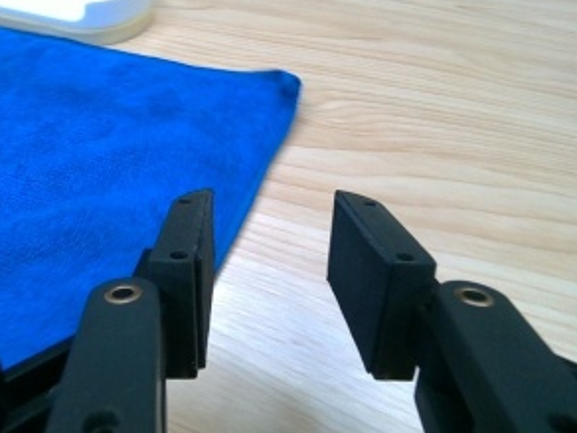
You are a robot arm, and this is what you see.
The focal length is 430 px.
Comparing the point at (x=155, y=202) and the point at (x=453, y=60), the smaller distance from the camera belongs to the point at (x=155, y=202).
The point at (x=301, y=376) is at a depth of 14.0 cm.
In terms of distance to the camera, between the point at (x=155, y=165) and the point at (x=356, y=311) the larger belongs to the point at (x=155, y=165).
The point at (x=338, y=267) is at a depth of 10.1 cm.
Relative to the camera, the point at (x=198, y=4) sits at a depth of 28.3 cm.
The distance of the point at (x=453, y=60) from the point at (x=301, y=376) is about 20.5 cm.
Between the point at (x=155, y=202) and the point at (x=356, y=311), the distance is 11.0 cm.
